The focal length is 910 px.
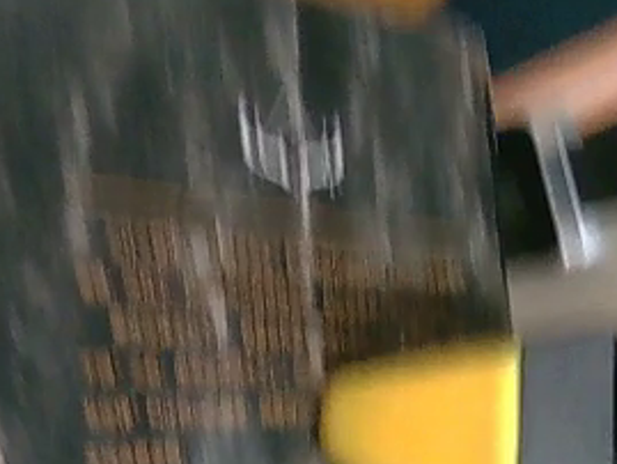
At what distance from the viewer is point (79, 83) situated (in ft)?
0.520

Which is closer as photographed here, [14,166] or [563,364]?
[14,166]

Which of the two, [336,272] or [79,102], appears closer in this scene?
[79,102]

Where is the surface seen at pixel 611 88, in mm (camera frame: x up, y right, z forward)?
(87, 185, 621)

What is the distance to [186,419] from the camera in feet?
0.517

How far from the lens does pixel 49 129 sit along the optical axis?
0.497 feet

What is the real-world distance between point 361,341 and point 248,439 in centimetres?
3.9

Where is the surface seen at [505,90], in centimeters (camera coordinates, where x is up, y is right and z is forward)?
(8.9, 12.5, 63.7)

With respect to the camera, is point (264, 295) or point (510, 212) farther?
point (510, 212)

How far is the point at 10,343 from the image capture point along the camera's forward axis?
136 millimetres

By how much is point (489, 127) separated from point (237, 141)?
89 mm

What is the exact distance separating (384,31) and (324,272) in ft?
0.213

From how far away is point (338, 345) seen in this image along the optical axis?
190 millimetres

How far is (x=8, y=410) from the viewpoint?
0.133m

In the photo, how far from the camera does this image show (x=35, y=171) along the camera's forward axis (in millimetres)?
148

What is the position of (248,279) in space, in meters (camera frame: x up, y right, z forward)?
(-0.009, -0.012, 0.176)

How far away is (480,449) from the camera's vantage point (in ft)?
0.592

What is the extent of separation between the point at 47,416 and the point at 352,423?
0.067 meters

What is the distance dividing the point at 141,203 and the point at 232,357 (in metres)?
0.033

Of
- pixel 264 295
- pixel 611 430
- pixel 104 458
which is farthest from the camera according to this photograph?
pixel 611 430

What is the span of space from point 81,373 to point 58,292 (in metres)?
0.014

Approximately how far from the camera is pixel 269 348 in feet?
0.577

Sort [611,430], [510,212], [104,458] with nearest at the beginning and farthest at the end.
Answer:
[104,458], [611,430], [510,212]
